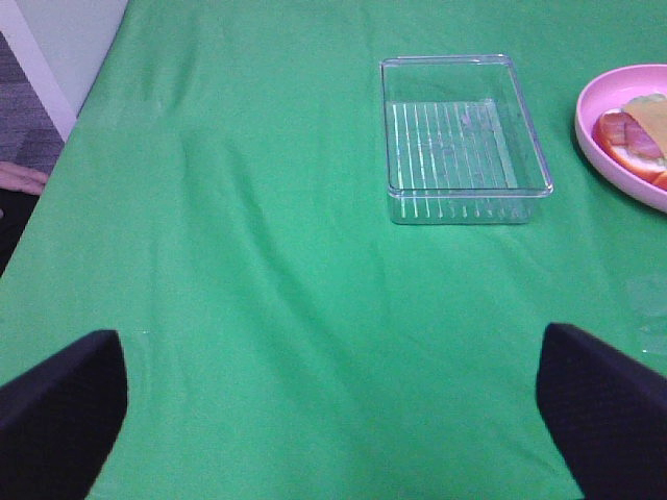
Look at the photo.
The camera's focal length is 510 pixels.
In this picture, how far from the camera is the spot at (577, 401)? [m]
0.105 m from the camera.

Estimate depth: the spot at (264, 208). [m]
Depth: 0.472 m.

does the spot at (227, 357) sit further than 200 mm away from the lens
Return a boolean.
true

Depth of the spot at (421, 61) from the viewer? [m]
Looks like 0.538 m.

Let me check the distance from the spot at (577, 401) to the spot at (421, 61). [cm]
About 48.2 cm.

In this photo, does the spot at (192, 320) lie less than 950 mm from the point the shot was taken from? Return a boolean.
true

